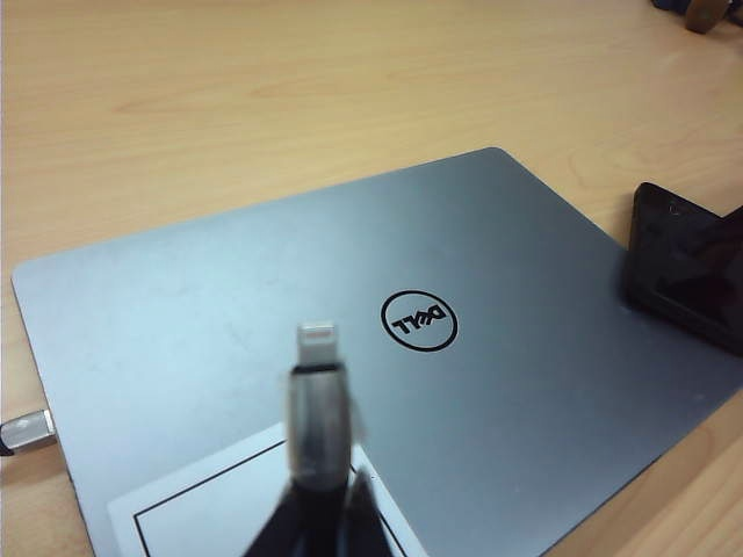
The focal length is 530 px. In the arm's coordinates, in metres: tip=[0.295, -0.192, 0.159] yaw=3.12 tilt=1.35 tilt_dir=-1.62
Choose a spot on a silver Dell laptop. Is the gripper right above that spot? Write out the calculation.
Silver Dell laptop: pixel (517, 393)
Where the gripper would land: below the image
Error right in the image: about 0.086 m
Error up in the image: about 0.106 m
Image right, in the arm's axes = (cos(yaw), sin(yaw)) = (cos(3.12), sin(3.12)) = (-1.000, 0.022)
Image up, in the arm's axes = (-sin(yaw), cos(yaw)) = (-0.022, -1.000)
Move = error right * image right + error up * image up = 0.086 * (-1.000, 0.022) + 0.106 * (-0.022, -1.000) = (-0.088, -0.104) m
Goal = tip + move = (0.295, -0.192) + (-0.088, -0.104) = (0.207, -0.296) m
Length of the move = sqrt((-0.088)^2 + (-0.104)^2) = 0.136 m
Lined up (within 0.02 m)? 0.136 >= 0.02, so no
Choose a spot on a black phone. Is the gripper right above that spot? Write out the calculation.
Black phone: pixel (685, 258)
Where the gripper would land: below the image
Error right in the image: about 0.214 m
Error up in the image: about 0.219 m
Image right, in the arm's axes = (cos(yaw), sin(yaw)) = (cos(3.12), sin(3.12)) = (-1.000, 0.022)
Image up, in the arm's axes = (-sin(yaw), cos(yaw)) = (-0.022, -1.000)
Move = error right * image right + error up * image up = 0.214 * (-1.000, 0.022) + 0.219 * (-0.022, -1.000) = (-0.219, -0.214) m
Goal = tip + move = (0.295, -0.192) + (-0.219, -0.214) = (0.076, -0.406) m
Length of the move = sqrt((-0.219)^2 + (-0.214)^2) = 0.306 m
Lined up (within 0.02 m)? 0.306 >= 0.02, so no
